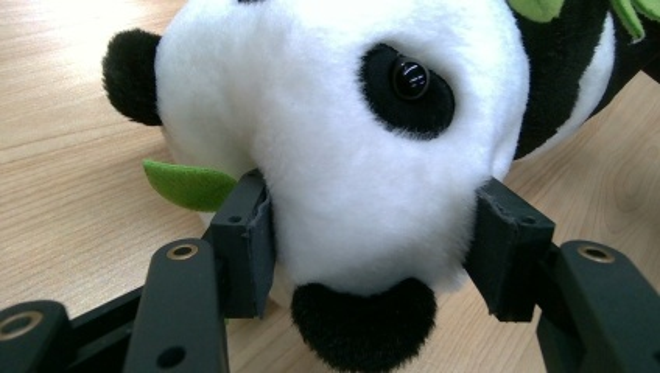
The spot at (133, 111) has a depth from the camera of 10.5 cm.
From the lens, the spot at (428, 143) is about 7.8 cm away.
From the lens, the spot at (389, 132) is about 8.1 cm away.
Weighing the spot at (458, 202) against the spot at (25, 254) for camera distance, the nearer is the spot at (458, 202).
The spot at (207, 153) sits 9.8 cm from the camera.
The direct distance between the spot at (207, 153) and the spot at (458, 202) works out to 7.0 cm.
Looking through the camera, the spot at (31, 41) is about 16.4 cm away.
